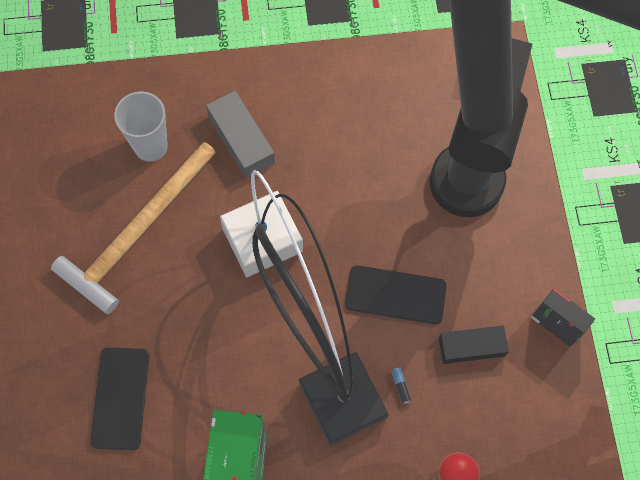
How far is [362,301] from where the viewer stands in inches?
57.65

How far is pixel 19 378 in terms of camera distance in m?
1.426

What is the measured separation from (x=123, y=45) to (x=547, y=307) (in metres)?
1.485

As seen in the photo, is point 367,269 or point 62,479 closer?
point 62,479

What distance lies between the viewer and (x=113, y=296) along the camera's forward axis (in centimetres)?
145.0

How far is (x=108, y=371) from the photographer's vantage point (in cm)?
142.3

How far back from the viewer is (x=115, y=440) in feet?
4.563

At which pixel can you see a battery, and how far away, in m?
(401,385), 1.417 m

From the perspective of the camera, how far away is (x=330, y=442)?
1.365 metres

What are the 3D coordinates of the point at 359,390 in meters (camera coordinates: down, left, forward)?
(0.212, -0.056, 1.389)

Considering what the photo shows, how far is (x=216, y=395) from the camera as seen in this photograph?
1422 mm

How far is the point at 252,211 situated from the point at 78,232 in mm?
274

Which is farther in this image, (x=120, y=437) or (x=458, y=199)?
(x=458, y=199)

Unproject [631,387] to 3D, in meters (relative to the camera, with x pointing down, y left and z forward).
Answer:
(0.331, -0.698, 2.214)

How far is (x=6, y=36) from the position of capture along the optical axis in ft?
8.174

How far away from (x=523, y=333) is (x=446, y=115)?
0.371 metres

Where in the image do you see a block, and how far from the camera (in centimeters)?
(240, 134), 151.7 centimeters

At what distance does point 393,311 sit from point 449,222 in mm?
170
